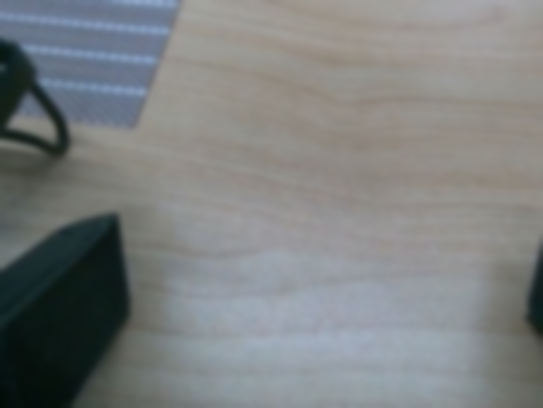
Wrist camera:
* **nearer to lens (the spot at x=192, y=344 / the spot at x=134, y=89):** The spot at x=192, y=344
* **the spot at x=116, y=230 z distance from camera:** 3.2 inches
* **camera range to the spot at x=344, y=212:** 4.2 inches
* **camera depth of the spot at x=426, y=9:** 5.5 inches
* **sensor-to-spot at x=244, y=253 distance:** 4.1 inches
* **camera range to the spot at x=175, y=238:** 4.2 inches
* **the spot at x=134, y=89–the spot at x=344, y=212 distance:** 2.8 inches
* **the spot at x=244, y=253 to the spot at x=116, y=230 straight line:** 1.3 inches
